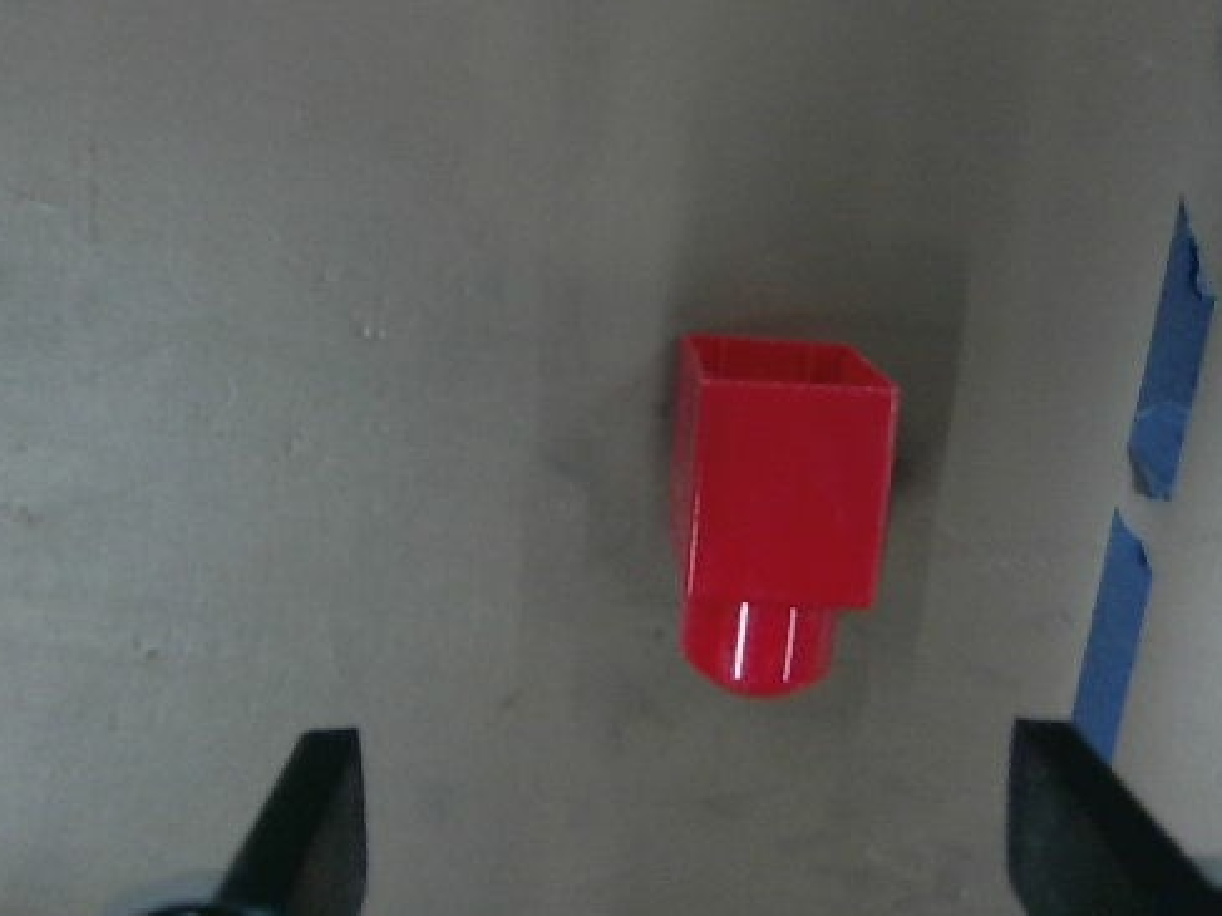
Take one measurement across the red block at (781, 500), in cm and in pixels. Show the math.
Real size ≈ 6.0 cm
Edges: (769, 693), (791, 342)
Size in pixels = √((791 − 769)² + (693 − 342)²) = 352 px
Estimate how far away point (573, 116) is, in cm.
19.9
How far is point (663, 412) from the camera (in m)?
0.212
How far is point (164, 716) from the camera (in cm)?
22.3
